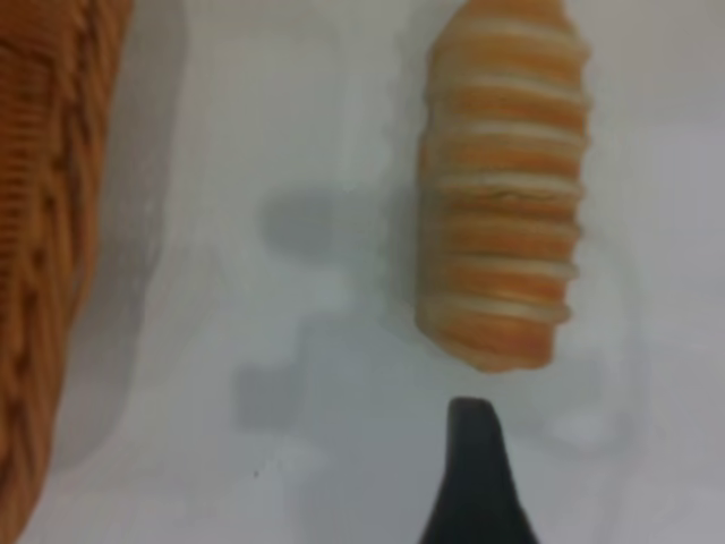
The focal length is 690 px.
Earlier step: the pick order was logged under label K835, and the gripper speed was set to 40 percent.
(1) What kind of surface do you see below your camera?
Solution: A plain, pale white surface.
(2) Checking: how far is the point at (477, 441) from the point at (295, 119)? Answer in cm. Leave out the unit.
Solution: 19.9
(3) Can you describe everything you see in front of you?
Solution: A golden-brown, ridged piece that looks like bread or pastry lies on a pale surface, with part of a brown woven basket along the left side. A dark finger-like part, probably your gripper, reaches in from the bottom, and soft shadows fall across the surface. The image is somewhat blurry, and a faint, clear-looking outline is visible on the right.
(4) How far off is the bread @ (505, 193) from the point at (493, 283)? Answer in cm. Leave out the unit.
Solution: 3.3
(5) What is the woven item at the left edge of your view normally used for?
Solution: A woven basket like that is normally used for holding or carrying things such as food.
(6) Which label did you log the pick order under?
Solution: The pick order was logged under label K835.
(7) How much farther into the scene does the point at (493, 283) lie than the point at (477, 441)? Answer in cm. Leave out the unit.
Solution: 14.1
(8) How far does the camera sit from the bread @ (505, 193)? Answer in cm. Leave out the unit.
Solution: 24.8
